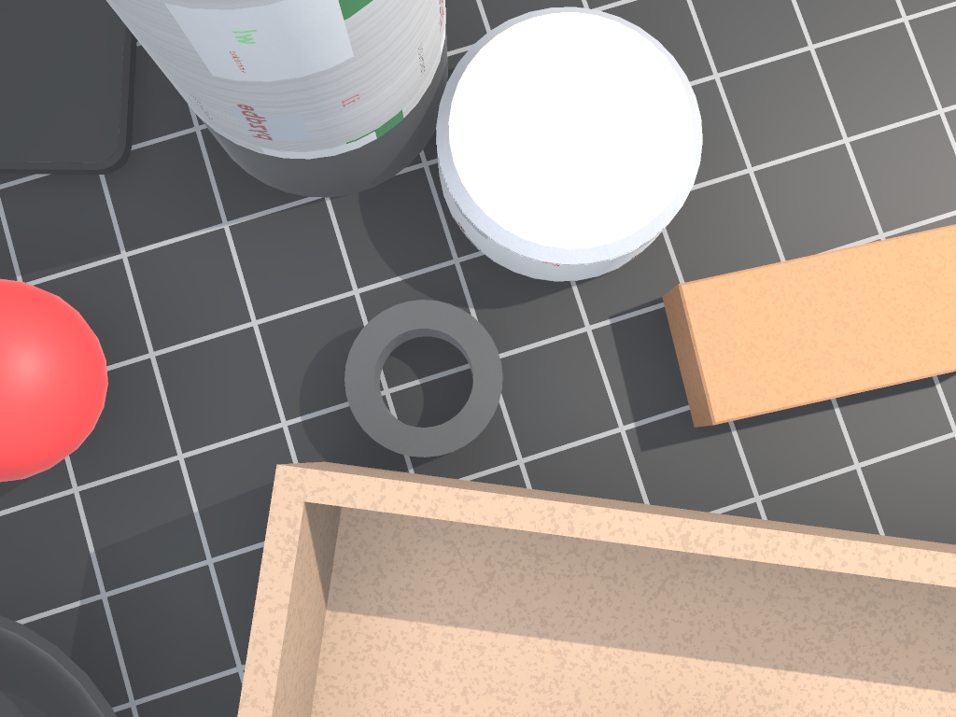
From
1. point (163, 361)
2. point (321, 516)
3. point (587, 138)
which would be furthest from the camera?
point (163, 361)

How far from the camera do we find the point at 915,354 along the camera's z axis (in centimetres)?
27.6

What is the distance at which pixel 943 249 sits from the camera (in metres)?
0.280

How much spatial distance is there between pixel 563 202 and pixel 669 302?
5.4cm

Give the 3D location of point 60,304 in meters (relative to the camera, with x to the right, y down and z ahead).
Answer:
(-0.127, -0.016, 0.263)

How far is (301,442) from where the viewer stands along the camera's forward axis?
0.964 ft

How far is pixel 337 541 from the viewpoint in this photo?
28.7 centimetres

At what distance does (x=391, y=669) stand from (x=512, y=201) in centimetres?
15.7

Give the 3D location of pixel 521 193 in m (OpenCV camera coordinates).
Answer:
(0.013, -0.051, 0.268)

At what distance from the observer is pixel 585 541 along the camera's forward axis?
289mm

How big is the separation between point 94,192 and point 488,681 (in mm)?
215

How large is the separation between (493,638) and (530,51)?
0.190 m

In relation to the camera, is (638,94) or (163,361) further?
(163,361)

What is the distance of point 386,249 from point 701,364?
4.47 inches

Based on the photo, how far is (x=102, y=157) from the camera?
295 millimetres

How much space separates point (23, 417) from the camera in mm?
244

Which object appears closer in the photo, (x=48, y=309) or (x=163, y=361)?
(x=48, y=309)

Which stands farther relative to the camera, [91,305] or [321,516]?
[91,305]

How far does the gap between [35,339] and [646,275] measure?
195mm

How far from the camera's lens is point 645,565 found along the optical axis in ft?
0.945

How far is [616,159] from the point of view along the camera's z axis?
27.0 centimetres

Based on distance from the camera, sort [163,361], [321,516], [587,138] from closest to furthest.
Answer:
1. [321,516]
2. [587,138]
3. [163,361]

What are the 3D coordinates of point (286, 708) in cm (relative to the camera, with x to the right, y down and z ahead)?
(-5.1, 9.4, 23.1)
